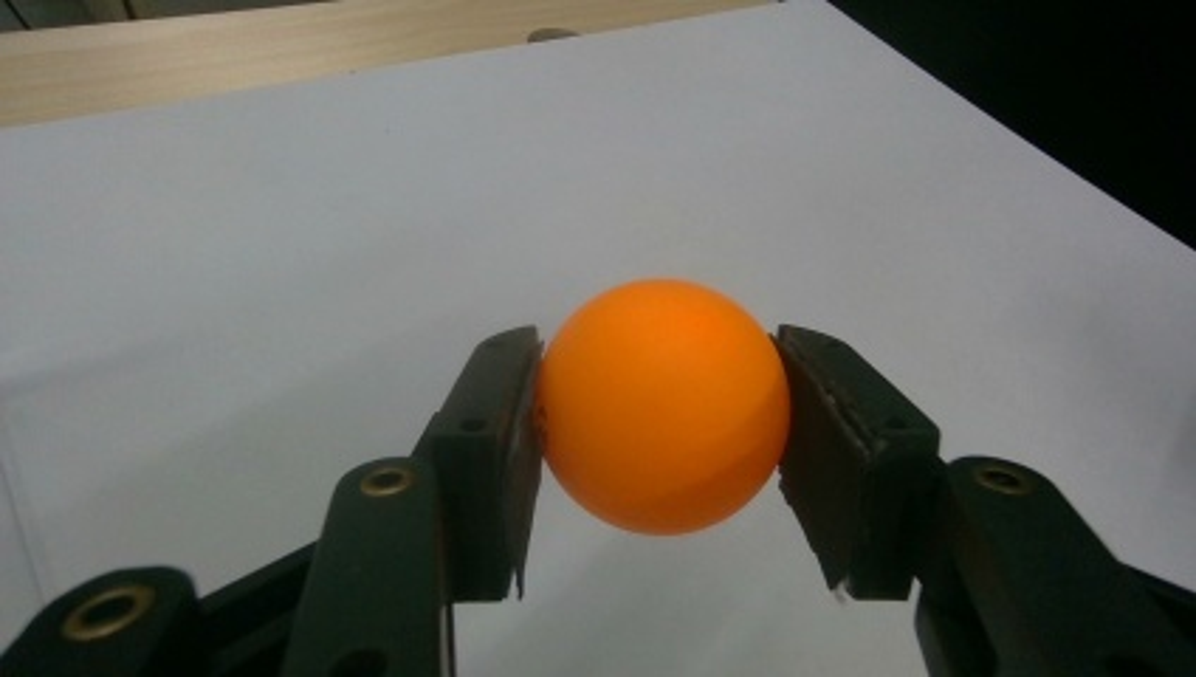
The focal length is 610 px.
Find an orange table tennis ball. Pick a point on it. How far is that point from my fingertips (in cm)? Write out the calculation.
Where the fingertips would meet: at (650, 379), depth: about 11.4 cm
Orange table tennis ball: at (661, 387), depth: about 7.2 cm
Ahead = object depth - fingertip depth = 7.2 - 11.4 = -4.2 cm
Right of the fingertips: about -0.2 cm
Down from the fingertips: about -0.2 cm
Distance = sqrt(ahead^2 + right^2 + down^2) = sqrt((-4.2)^2 + (-0.2)^2 + (-0.2)^2) = 4.2 cm
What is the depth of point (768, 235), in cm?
30.2
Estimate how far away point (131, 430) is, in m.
0.175
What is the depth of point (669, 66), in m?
0.378
